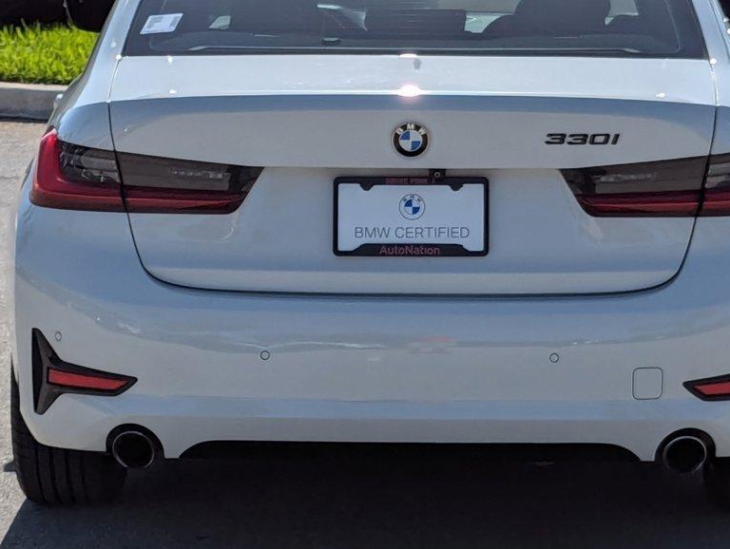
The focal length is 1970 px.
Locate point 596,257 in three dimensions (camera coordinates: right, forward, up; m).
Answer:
(0.49, 4.15, 0.04)

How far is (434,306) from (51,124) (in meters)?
1.01

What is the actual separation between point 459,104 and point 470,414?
0.65m

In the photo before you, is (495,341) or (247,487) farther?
(247,487)

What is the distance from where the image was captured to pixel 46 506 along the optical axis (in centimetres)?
494

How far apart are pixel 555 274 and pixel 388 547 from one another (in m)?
0.95

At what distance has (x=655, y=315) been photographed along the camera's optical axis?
4.13m

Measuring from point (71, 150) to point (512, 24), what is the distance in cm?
116

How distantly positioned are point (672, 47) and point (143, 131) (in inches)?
50.1

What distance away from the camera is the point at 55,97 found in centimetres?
1060

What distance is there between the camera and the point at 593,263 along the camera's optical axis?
4151mm

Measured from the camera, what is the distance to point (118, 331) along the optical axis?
4.21 metres

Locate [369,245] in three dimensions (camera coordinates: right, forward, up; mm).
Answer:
(9, 4156, 61)

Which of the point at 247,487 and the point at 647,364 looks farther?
the point at 247,487

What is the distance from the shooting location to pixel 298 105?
4127 millimetres

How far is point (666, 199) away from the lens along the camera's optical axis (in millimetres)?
4164

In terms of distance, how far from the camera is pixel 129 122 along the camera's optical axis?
4.22 m

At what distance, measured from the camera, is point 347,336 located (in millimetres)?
4112

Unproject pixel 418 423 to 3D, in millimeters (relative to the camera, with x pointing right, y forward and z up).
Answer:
(114, 4173, -315)

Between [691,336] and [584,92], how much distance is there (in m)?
0.57
